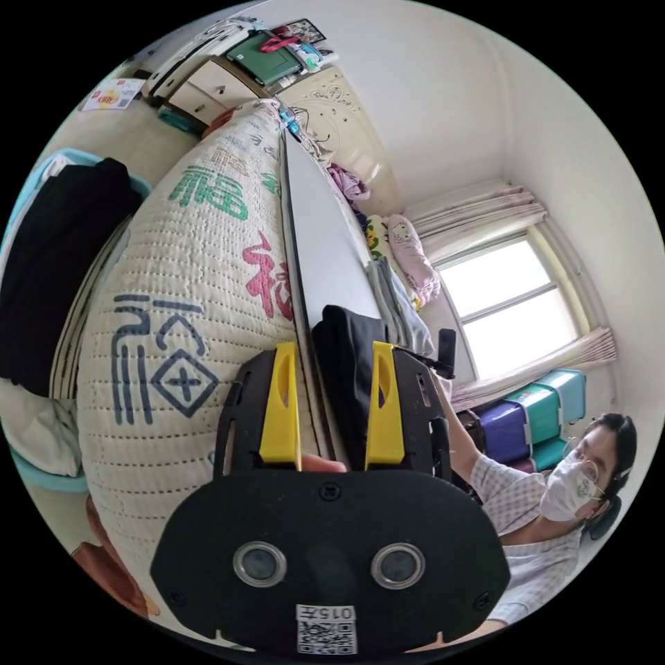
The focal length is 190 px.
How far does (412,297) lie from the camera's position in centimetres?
156.6

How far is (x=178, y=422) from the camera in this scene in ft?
0.259

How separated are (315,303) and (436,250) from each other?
2.390 m

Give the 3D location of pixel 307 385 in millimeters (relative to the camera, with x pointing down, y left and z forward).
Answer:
(46, 28, 188)

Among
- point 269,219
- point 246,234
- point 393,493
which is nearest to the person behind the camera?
point 393,493

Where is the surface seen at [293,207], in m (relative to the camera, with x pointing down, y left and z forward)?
(-0.245, 0.079, 0.310)

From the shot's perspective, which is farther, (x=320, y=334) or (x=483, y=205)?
(x=483, y=205)

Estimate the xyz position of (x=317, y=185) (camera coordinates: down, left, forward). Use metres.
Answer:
(-0.622, 0.073, 0.648)

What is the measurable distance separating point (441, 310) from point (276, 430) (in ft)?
7.692

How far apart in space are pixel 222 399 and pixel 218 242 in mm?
138

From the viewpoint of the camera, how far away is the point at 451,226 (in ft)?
6.337

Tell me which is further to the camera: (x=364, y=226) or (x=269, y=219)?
(x=364, y=226)

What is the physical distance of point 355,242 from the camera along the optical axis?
896mm

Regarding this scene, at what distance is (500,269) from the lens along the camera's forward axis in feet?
6.164

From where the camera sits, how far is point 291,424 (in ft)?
0.234

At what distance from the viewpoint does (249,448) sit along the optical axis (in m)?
0.062

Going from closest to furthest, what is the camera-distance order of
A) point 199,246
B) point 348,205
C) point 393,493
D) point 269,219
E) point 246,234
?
point 393,493
point 199,246
point 246,234
point 269,219
point 348,205

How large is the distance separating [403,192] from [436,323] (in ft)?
5.956

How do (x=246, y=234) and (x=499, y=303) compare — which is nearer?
(x=246, y=234)

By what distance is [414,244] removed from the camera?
1.590 metres

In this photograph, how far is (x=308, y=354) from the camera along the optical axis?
0.204 m

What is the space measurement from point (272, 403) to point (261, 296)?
13.4 cm

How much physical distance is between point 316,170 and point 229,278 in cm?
117.8
